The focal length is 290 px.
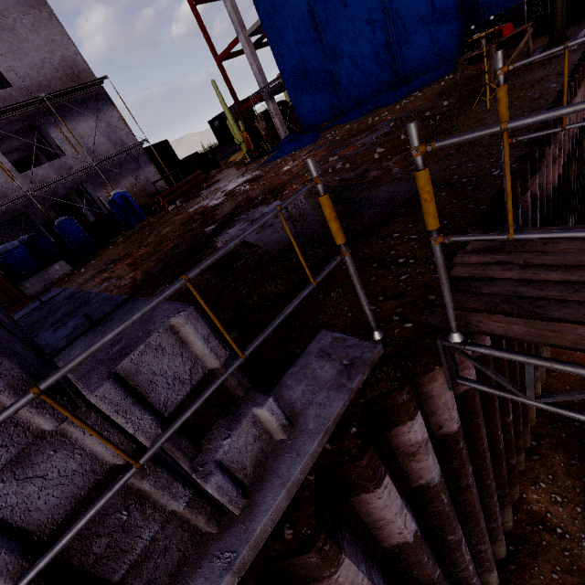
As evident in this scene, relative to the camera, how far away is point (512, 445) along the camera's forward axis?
15.7 ft

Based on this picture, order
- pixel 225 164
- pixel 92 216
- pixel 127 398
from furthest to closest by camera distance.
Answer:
1. pixel 225 164
2. pixel 92 216
3. pixel 127 398

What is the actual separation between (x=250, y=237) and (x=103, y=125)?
840 inches

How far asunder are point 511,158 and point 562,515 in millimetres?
6401

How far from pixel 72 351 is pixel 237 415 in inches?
40.6

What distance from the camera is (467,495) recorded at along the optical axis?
338cm

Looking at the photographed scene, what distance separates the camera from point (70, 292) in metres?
3.29

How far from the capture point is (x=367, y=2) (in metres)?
14.9

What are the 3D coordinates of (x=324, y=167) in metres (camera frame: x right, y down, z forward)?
(0.96, -3.70, 8.67)

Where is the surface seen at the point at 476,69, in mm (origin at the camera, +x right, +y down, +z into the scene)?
(5170, -6274, 8211)

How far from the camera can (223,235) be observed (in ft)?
24.7

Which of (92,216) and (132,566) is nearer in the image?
(132,566)

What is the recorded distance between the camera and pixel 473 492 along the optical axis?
132 inches

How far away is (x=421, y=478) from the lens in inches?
96.6

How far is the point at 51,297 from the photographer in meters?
3.55

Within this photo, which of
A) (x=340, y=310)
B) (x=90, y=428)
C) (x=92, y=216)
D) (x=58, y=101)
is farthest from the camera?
(x=92, y=216)

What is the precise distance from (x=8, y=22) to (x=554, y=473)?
100ft

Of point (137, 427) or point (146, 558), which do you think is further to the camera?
point (146, 558)

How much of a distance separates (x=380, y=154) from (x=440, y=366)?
6232 mm

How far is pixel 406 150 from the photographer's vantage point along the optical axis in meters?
6.32

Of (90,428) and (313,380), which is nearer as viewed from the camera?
(90,428)

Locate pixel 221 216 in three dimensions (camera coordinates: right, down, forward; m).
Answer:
(-2.44, -2.63, 10.06)

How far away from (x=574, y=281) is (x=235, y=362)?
2.27m
